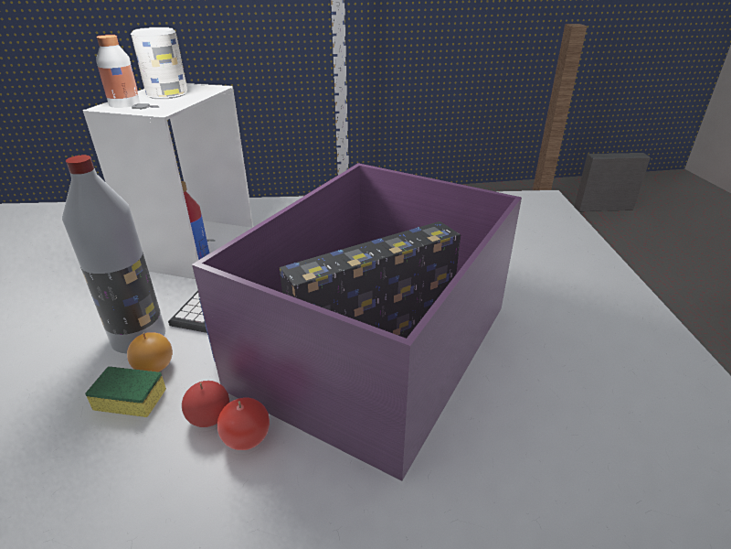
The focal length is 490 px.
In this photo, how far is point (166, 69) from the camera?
0.87 m

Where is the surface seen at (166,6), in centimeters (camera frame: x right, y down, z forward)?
(-100.2, -134.7, 246.2)

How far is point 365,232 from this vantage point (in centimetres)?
95.3

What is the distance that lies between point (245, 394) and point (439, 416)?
277mm

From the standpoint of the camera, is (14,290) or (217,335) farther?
(14,290)

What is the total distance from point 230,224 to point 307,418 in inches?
25.46

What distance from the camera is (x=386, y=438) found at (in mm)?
573

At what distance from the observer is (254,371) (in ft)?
2.14

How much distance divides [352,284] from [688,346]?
0.58 metres

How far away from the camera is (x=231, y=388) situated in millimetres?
708

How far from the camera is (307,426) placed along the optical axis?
65.2 cm

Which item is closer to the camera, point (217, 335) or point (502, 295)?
point (217, 335)

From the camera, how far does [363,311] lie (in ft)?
2.27

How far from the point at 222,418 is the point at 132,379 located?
0.18 meters

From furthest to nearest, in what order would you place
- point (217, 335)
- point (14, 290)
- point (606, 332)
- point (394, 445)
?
point (14, 290) → point (606, 332) → point (217, 335) → point (394, 445)

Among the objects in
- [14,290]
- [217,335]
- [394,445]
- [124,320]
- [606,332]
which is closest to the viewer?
[394,445]

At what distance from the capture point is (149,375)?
70.3 centimetres

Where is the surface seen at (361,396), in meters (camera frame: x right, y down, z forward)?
(-0.005, 0.140, 0.558)

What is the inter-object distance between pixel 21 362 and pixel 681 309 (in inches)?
91.71

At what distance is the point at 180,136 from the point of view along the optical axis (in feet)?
3.49

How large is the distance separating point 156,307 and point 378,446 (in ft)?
1.45

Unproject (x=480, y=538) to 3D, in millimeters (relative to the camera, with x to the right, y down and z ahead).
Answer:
(127, 292, 540)

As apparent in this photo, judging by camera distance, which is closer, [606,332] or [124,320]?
[124,320]
